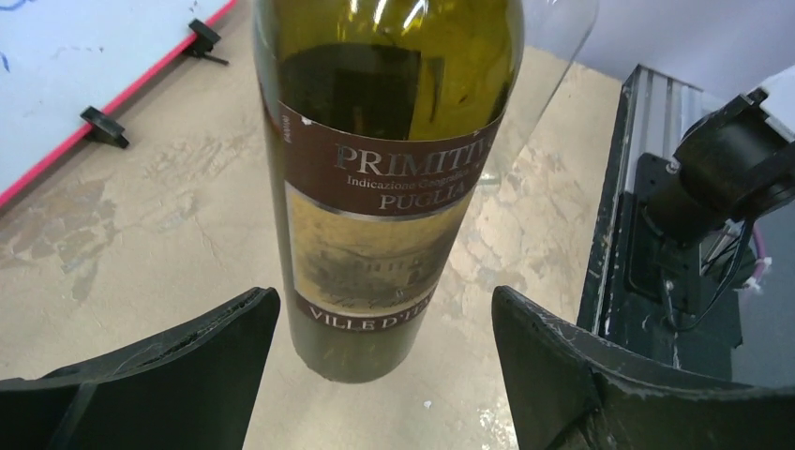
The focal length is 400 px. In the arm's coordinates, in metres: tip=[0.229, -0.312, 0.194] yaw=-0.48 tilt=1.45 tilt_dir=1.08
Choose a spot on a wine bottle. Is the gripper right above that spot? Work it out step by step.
Wine bottle: pixel (387, 72)
Going straight down, the gripper lands at: (382, 297)
Error right in the image ≈ -0.007 m
Error up in the image ≈ 0.016 m
Image right, in the arm's axes = (cos(yaw), sin(yaw)) = (cos(-0.48), sin(-0.48)) = (0.887, -0.462)
Image up, in the arm's axes = (-sin(yaw), cos(yaw)) = (0.462, 0.887)
Move = error right · image right + error up · image up = -0.007 · (0.887, -0.462) + 0.016 · (0.462, 0.887) = (0.001, 0.017) m
New position = tip + move = (0.229, -0.312) + (0.001, 0.017) = (0.230, -0.295) m
Distance to move = √(0.001² + 0.017²) = 0.017 m
Lined up (within 0.02 m)? 0.017 < 0.02, so yes
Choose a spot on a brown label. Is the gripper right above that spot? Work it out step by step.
Brown label: pixel (379, 192)
Going straight down, the gripper lands at: (382, 297)
Error right in the image ≈ -0.005 m
Error up in the image ≈ 0.006 m
Image right, in the arm's axes = (cos(yaw), sin(yaw)) = (cos(-0.48), sin(-0.48)) = (0.887, -0.462)
Image up, in the arm's axes = (-sin(yaw), cos(yaw)) = (0.462, 0.887)
Move = error right · image right + error up · image up = -0.005 · (0.887, -0.462) + 0.006 · (0.462, 0.887) = (-0.002, 0.008) m
New position = tip + move = (0.229, -0.312) + (-0.002, 0.008) = (0.227, -0.304) m
Distance to move = √((-0.002)² + 0.008²) = 0.008 m
Lined up (within 0.02 m)? 0.008 < 0.02, so yes
